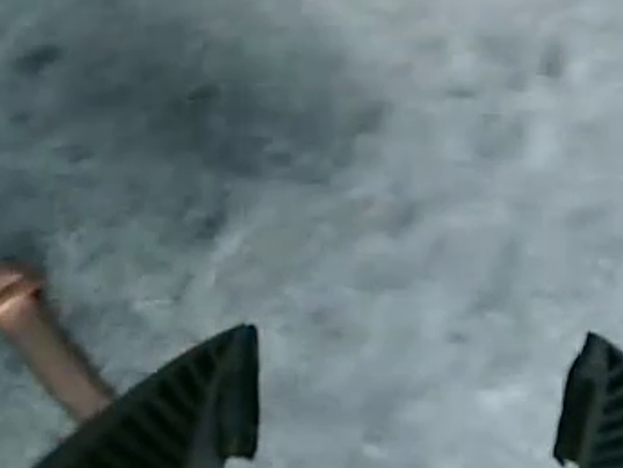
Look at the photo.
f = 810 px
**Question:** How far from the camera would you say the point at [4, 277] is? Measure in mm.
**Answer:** 184

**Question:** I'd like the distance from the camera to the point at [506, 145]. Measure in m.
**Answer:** 0.202

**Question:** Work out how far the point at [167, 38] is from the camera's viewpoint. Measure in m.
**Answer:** 0.204

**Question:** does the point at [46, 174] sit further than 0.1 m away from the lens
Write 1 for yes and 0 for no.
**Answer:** 1

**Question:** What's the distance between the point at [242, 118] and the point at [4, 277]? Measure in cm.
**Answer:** 6.7

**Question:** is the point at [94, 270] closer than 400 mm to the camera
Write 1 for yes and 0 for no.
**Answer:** 1

